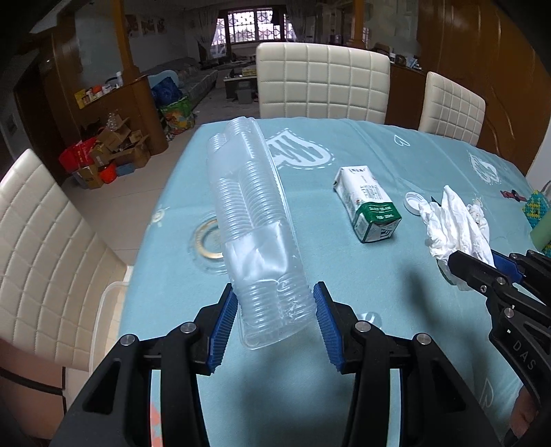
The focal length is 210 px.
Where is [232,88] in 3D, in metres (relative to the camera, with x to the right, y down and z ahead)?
(-0.633, -2.111, 2.509)

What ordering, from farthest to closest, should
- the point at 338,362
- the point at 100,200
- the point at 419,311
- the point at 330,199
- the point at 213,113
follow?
1. the point at 213,113
2. the point at 100,200
3. the point at 330,199
4. the point at 419,311
5. the point at 338,362

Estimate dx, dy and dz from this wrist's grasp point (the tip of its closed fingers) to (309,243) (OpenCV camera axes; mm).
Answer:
(39, -23, 109)

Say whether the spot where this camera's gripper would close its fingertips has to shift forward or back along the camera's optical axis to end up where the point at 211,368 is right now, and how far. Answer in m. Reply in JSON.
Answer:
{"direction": "back", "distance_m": 0.070}

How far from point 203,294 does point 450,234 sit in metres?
0.230

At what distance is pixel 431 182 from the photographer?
31.1cm

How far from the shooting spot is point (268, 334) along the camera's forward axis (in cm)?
10.1

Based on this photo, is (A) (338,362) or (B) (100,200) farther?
(B) (100,200)

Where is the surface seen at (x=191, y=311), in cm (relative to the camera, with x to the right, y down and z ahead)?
(-8.6, 8.0, 19.4)

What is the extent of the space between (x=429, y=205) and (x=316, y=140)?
29.8cm

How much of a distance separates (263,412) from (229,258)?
14.4 centimetres

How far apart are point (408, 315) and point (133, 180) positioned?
7.023 ft

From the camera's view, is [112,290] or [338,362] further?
[112,290]

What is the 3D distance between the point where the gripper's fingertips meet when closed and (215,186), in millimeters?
79

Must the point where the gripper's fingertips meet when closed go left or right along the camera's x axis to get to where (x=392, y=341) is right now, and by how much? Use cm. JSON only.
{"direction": "right", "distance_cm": 4.7}

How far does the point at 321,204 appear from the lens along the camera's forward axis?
10.89 inches

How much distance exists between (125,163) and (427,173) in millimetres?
2303

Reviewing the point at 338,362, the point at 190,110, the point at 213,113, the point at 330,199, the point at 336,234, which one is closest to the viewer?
the point at 338,362

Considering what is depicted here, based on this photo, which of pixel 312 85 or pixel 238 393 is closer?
pixel 238 393

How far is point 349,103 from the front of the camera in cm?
50.8

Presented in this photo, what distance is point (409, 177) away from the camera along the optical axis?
1.037ft

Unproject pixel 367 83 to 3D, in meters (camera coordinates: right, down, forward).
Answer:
(0.263, -0.434, 0.452)

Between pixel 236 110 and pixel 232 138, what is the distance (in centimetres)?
280.3

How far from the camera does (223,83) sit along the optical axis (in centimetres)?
333.4

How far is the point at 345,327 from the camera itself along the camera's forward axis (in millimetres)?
77

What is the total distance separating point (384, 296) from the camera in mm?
196

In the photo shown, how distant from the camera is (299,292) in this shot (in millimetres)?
110
